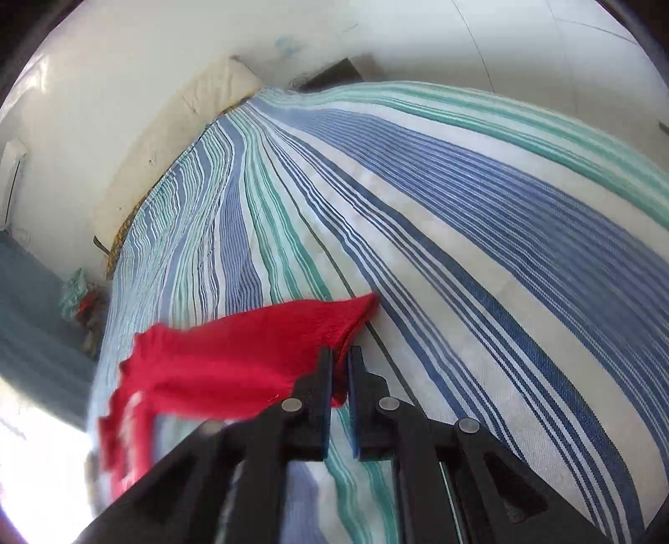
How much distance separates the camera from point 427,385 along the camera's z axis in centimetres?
10.7

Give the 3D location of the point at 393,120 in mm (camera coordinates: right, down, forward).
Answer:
(50, -149, 192)

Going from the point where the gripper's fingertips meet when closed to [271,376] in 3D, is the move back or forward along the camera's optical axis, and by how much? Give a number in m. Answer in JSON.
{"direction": "forward", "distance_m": 0.027}

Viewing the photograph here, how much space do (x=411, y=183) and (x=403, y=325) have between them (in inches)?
3.78

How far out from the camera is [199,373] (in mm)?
209

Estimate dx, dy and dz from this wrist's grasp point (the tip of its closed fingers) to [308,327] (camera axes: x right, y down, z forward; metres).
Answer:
(-0.020, -0.011, 0.036)

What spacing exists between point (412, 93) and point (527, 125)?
4.93 inches

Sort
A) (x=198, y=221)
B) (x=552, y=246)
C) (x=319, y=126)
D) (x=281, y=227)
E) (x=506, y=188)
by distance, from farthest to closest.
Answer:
(x=198, y=221) > (x=319, y=126) > (x=281, y=227) > (x=506, y=188) > (x=552, y=246)

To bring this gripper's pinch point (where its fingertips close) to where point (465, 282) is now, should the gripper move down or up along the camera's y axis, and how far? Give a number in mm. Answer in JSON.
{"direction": "up", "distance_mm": 39}

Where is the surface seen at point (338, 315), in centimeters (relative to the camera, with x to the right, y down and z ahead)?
(0.1, 1.7, 15.6)

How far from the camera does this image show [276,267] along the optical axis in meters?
0.228

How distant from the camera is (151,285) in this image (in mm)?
663

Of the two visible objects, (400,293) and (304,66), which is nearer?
(400,293)

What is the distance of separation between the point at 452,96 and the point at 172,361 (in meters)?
0.401

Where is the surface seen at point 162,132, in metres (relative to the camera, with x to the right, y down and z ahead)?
(-1.056, -0.934, 1.078)

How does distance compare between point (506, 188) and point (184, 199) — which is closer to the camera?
point (506, 188)

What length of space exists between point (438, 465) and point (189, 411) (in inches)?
10.02

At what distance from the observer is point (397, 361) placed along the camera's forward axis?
123mm

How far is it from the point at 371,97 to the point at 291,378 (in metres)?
0.296

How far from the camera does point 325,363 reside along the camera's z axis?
0.341 feet

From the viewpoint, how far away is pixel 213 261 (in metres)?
0.333

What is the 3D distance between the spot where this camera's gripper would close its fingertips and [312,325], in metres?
0.041

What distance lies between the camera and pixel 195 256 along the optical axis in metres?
0.394

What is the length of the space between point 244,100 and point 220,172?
0.725 m

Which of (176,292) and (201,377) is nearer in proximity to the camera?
(201,377)

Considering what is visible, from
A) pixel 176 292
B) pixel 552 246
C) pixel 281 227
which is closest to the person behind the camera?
pixel 552 246

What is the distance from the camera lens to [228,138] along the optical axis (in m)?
1.000
